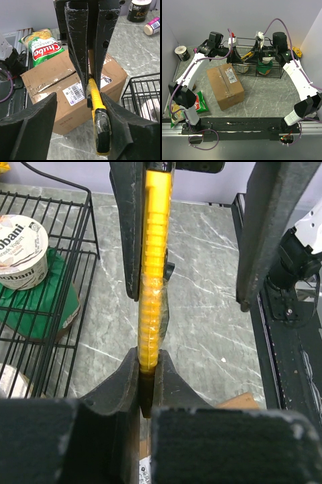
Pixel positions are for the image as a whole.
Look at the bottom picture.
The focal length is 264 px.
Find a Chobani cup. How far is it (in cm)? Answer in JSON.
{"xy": [7, 253], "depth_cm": 31.8}
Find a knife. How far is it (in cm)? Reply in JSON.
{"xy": [153, 262], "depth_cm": 10.2}
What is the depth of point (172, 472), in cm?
2.9
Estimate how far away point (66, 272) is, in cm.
37.4
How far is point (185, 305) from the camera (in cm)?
54.6
